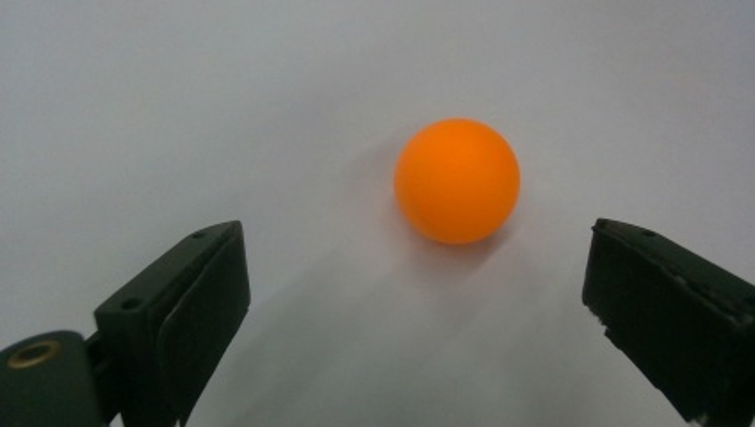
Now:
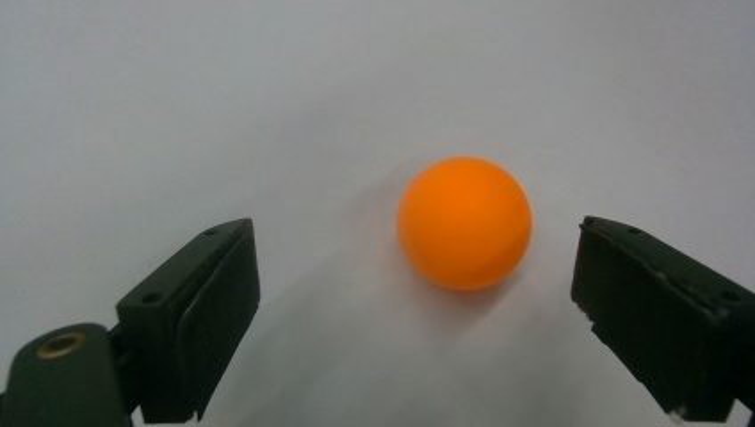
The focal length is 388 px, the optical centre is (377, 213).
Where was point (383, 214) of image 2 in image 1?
[381, 177]
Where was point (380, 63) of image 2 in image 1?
[376, 30]
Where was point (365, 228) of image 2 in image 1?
[364, 190]
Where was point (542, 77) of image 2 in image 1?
[535, 44]
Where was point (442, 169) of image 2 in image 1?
[437, 131]
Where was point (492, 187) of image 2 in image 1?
[484, 148]
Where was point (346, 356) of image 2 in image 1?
[348, 307]
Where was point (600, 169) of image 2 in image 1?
[589, 134]
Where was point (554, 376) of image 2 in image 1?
[539, 323]
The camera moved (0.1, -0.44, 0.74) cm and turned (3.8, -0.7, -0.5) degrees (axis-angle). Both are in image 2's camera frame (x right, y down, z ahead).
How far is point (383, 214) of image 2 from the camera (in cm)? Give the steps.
In image 1: (381, 177)
Lens distortion: small
Corrected for the turn = (381, 177) rotated by (-3.8, 0.7, 0.5) degrees = (386, 203)
Shift in y = 203 − 214 = -11 px
Pixels from centre = 203 − 213 = -10 px
Depth = (focal length × move down − pixels from centre × move ahead) ÷ shift = (388 × (-0.44) − (-10) × 0.74) ÷ (-11) = (-170.72 − (-7.4)) ÷ (-11) = -163.32 ÷ (-11) = 14.8 cm
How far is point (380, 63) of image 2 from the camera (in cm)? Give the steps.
In image 1: (376, 30)
Lens distortion: small
Corrected for the turn = (376, 30) rotated by (-3.8, 0.7, 0.5) degrees = (382, 61)
Shift in x = 382 − 380 = 2 px, too small to triangulate
Depth by eye ≈ 18.1 cm
